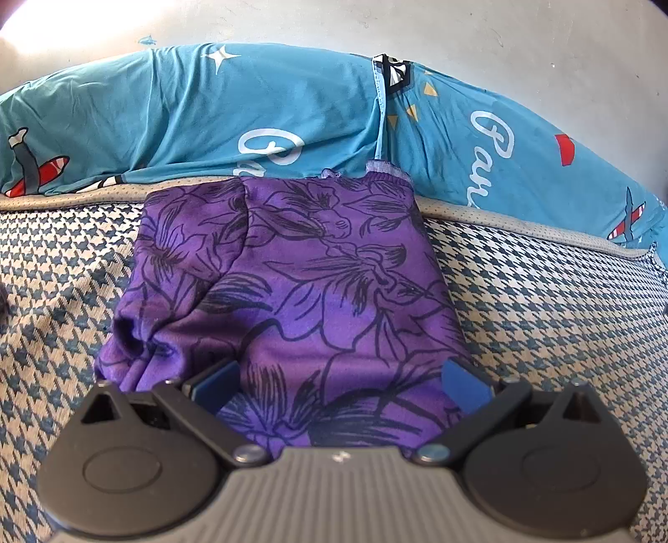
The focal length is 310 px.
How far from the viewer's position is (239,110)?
29.8 centimetres

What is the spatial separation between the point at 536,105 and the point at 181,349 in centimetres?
61.3

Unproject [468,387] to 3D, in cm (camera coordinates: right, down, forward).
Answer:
(4.9, 3.8, 11.0)

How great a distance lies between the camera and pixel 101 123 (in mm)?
259

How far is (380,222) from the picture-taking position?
247 millimetres

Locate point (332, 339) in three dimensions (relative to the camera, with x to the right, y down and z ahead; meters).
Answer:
(-0.005, 0.027, 0.164)

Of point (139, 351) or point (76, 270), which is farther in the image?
point (76, 270)

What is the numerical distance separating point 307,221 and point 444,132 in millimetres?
231

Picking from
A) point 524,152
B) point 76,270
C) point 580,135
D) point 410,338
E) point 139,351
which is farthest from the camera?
point 580,135

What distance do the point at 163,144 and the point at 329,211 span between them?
0.226 metres

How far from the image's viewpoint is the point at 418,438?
0.460 ft

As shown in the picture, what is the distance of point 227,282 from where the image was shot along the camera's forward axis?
175 millimetres

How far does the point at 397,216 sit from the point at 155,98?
0.307 metres

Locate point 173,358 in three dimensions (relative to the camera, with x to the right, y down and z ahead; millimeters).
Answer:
(-81, 33, 132)

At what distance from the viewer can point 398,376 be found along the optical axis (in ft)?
0.500

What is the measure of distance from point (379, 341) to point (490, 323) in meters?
0.151

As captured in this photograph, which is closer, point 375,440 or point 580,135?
point 375,440

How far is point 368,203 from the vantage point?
27.0cm

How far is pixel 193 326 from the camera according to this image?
146mm

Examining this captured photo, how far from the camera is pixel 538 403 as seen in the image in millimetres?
76

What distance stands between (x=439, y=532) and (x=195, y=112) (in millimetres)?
390

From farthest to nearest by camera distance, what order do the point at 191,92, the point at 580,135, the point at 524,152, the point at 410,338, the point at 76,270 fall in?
the point at 580,135
the point at 524,152
the point at 191,92
the point at 76,270
the point at 410,338
